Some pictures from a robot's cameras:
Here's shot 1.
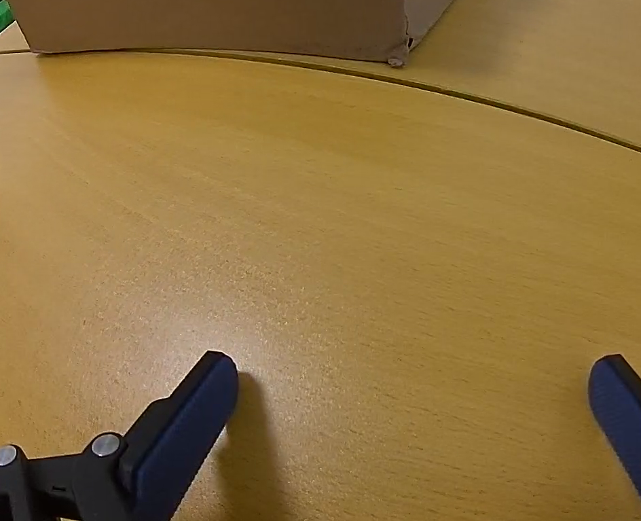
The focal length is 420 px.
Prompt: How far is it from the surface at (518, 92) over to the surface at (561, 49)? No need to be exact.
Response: approximately 6 cm

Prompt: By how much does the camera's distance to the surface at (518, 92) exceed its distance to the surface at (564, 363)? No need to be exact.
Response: approximately 7 cm

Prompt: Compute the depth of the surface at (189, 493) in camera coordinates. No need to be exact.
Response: approximately 11 cm

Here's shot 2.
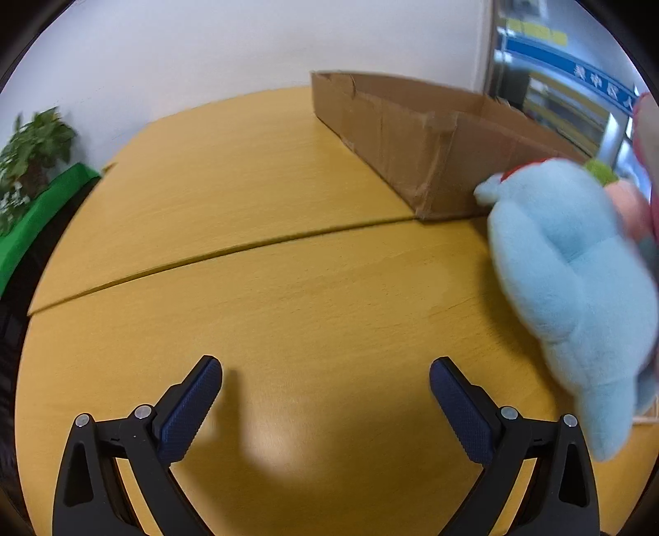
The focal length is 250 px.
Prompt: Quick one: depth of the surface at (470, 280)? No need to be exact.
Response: approximately 16 cm

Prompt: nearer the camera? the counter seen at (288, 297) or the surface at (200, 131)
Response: the counter seen at (288, 297)

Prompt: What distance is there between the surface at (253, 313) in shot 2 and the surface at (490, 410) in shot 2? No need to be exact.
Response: approximately 13 cm

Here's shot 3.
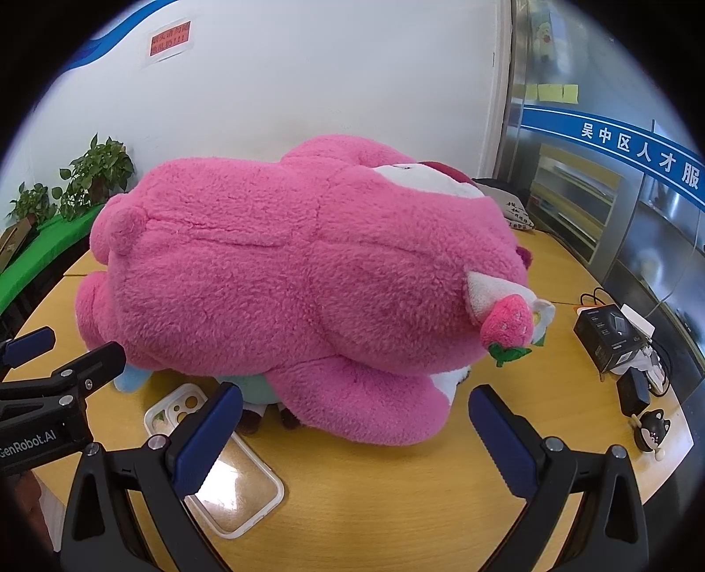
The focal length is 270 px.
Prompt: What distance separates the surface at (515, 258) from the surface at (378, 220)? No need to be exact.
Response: approximately 7 cm

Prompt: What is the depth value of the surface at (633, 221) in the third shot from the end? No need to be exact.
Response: approximately 13 cm

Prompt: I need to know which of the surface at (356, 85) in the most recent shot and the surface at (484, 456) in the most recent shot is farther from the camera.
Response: the surface at (356, 85) in the most recent shot

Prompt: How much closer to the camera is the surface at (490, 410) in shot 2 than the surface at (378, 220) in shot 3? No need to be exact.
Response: 5 cm

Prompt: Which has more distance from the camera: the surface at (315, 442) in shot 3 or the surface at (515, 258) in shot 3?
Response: the surface at (315, 442) in shot 3

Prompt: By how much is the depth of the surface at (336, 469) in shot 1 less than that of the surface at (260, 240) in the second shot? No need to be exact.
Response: 8 cm

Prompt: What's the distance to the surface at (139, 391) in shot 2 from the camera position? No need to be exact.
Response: approximately 11 cm

